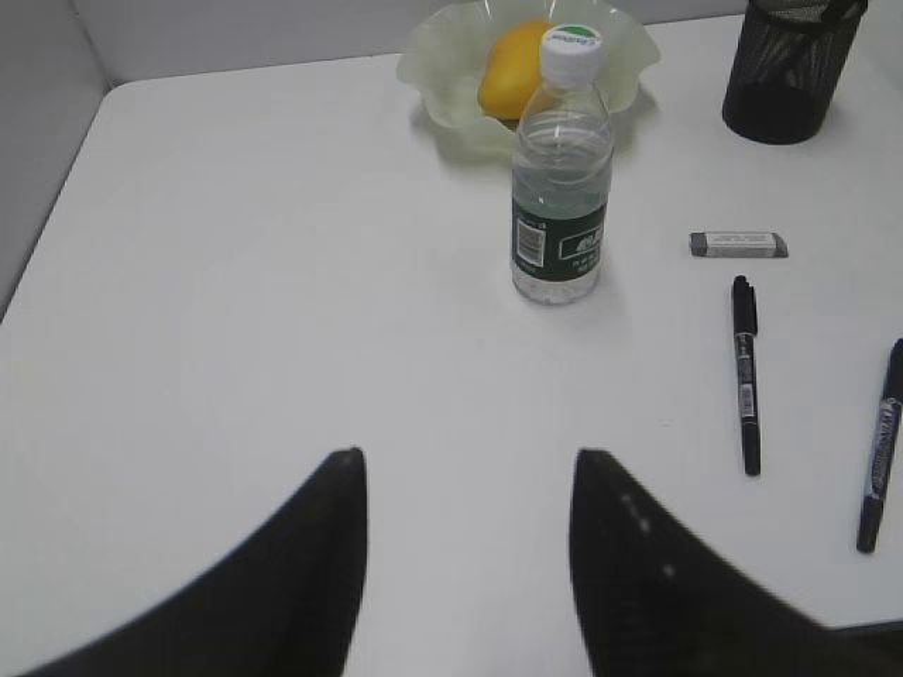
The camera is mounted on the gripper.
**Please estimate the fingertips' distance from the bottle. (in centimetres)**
28.4 cm

